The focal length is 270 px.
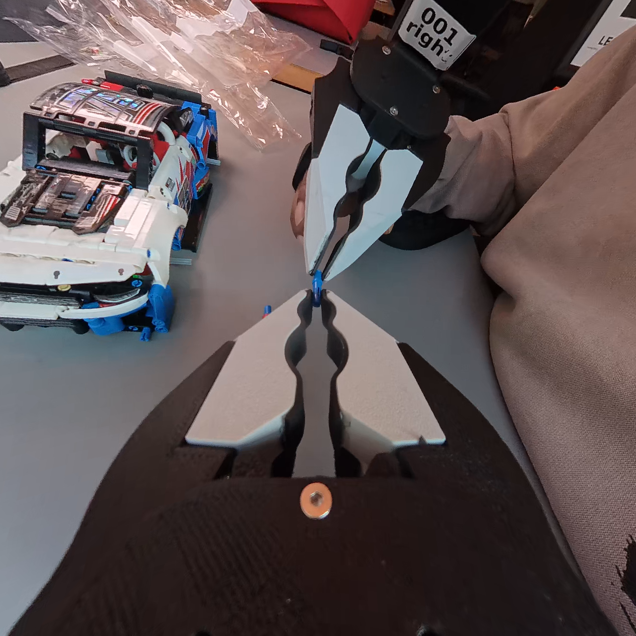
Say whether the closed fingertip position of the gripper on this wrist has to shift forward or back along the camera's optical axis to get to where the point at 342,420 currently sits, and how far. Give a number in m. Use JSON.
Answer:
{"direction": "back", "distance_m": 0.082}

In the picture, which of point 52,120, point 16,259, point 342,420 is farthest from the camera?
point 52,120

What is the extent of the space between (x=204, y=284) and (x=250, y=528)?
0.625ft

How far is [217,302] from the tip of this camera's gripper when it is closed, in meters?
0.091

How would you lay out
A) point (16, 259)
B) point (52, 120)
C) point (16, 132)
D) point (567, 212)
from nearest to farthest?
1. point (16, 259)
2. point (52, 120)
3. point (567, 212)
4. point (16, 132)

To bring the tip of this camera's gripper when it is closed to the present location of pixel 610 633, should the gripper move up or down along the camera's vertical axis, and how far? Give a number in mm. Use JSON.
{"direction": "down", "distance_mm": 61}

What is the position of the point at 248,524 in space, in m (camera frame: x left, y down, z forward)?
(0.012, 0.036, 0.047)

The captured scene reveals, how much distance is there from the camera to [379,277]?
262 mm

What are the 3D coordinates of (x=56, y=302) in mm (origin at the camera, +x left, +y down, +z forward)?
(138, -8, 141)

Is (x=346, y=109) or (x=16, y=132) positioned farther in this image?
(x=16, y=132)

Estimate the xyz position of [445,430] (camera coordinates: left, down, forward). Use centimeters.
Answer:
(-3.2, 2.8, 6.7)

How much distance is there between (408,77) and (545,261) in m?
0.176

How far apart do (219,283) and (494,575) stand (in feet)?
0.697

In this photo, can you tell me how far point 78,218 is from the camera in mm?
156

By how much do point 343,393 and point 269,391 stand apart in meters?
0.021

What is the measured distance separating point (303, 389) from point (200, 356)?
71 mm

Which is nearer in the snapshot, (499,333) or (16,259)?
(16,259)

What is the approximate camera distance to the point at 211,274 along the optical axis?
0.216 meters

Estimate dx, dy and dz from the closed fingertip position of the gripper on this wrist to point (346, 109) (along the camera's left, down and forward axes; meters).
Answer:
(-0.017, -0.110, 0.007)

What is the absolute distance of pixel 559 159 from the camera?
0.262 m

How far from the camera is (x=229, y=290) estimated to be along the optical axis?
21.1 centimetres

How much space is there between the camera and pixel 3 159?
0.234 metres

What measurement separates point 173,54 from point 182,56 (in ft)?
0.041

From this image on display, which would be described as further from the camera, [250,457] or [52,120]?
[52,120]

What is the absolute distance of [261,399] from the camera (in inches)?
2.94

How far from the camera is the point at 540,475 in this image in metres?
0.178

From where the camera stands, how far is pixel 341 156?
156 millimetres
